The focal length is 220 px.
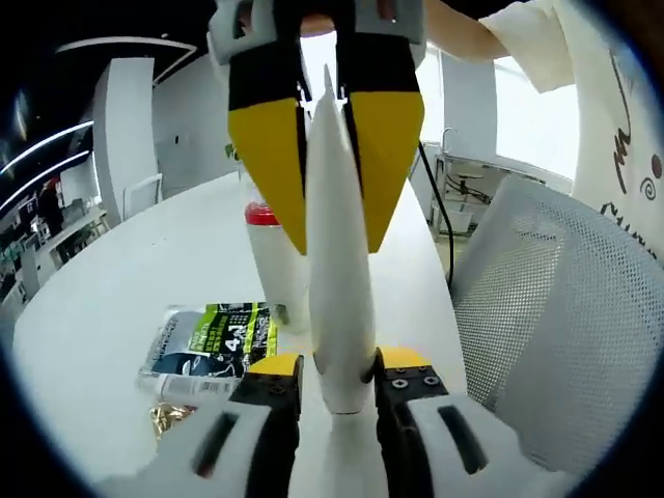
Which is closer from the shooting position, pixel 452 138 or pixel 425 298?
pixel 425 298

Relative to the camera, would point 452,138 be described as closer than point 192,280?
No

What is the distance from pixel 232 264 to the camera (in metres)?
0.323

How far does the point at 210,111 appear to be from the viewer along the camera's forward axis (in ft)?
6.850

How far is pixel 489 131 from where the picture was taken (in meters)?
1.694

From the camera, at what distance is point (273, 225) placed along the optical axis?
0.487 ft

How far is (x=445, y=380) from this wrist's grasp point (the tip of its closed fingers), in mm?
118

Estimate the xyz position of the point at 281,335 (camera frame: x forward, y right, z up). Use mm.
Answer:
(204, -56, -87)

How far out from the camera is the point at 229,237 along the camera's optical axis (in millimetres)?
411

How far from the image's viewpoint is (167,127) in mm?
2175

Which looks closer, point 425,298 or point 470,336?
point 470,336

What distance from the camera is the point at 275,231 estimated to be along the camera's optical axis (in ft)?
0.494

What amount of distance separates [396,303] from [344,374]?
17.7cm

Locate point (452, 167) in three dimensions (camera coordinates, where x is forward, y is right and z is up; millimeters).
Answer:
(1844, 1140, 800)

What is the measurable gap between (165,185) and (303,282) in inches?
151.01

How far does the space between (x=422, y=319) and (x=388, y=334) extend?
4.5 cm

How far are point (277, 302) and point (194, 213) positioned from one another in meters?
0.583

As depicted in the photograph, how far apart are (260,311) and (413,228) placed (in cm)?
32.5

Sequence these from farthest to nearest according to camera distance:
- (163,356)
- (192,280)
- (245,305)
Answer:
1. (192,280)
2. (245,305)
3. (163,356)

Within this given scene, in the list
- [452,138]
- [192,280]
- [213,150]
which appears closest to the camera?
[192,280]

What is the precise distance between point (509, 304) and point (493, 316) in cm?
2.4

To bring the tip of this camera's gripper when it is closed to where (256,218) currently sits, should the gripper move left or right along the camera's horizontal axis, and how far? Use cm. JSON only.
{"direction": "left", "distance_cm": 5.5}

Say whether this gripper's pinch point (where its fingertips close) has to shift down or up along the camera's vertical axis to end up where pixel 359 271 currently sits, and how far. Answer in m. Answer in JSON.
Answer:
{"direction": "up", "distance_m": 0.044}

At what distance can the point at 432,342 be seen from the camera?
188 millimetres

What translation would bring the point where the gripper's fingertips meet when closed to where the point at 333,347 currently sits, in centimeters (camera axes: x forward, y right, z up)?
(-5.4, 0.1, 1.7)

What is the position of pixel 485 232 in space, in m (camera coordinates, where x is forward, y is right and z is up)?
(0.230, 0.185, 0.020)

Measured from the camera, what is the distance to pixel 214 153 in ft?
7.763
